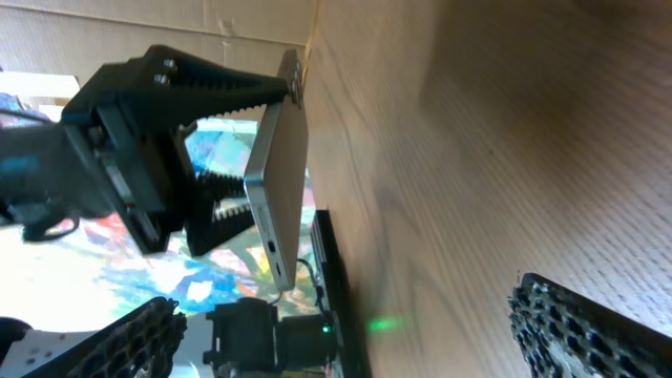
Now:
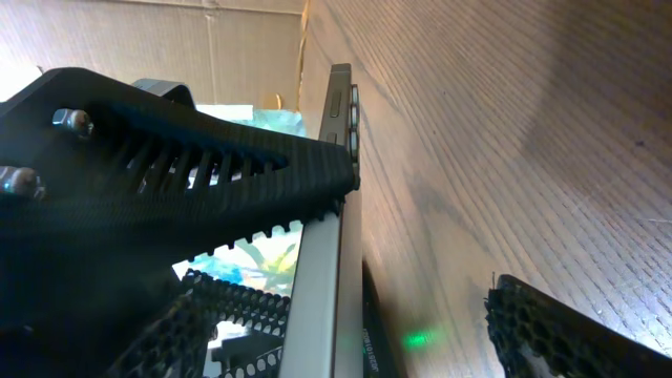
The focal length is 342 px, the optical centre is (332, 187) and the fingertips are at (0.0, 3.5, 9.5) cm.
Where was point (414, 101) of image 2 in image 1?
[381, 124]
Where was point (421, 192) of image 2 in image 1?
[381, 193]
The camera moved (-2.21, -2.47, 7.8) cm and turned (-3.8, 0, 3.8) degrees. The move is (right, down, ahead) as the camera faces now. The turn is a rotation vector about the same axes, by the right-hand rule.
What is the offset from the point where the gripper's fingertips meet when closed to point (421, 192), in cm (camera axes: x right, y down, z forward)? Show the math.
Match in image 1: (381, 193)
Lens distortion: small
Corrected for the turn = (381, 193) rotated by (3.8, 0, -3.8) degrees = (381, 167)
Shift in x = 381 - 421 = -40 px
Pixels from centre = 381 - 332 = 49 px
Depth = (focal length · move right - pixels from centre · move ahead) / shift = (342 · (-2.21) - 49 · 7.8) / (-40) = (-755.82 - 382.2) / (-40) = -1138.02 / (-40) = 28.5 cm
Right of the camera = (x - centre x) · depth / focal length = (421 - 332) · 28.5 / 342 = 7.4 cm
Down from the camera = (y - centre y) · depth / focal length = (192 - 187) · 28.5 / 342 = 0.4 cm
Offset = (right, down, depth) - fingertips = (7.4, 0.4, 28.5) - (0.0, 3.5, 9.5) = (7.4, -3.1, 19.0) cm
Would closing now pinch that exact spot? no
